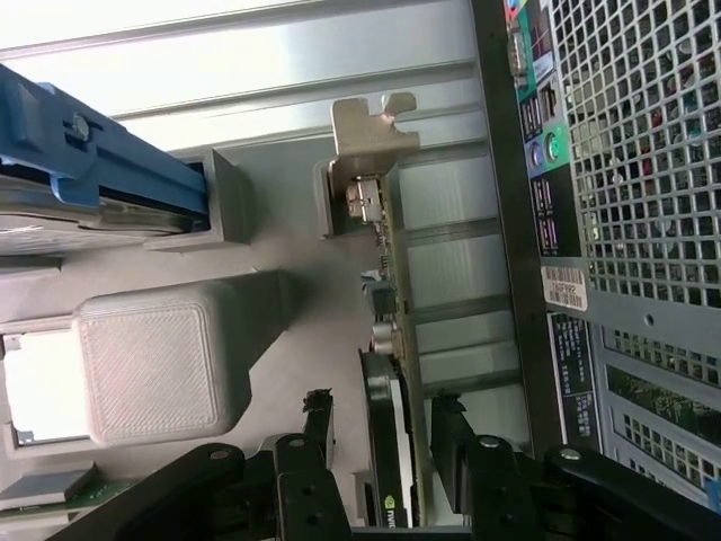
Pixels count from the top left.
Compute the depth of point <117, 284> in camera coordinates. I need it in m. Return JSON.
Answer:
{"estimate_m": 0.218}
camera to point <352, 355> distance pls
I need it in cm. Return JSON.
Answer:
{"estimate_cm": 22.3}
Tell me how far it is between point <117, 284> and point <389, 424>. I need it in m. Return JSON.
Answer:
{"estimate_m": 0.154}
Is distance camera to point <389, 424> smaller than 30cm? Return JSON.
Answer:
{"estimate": true}
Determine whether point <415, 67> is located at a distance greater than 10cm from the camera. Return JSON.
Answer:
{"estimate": true}
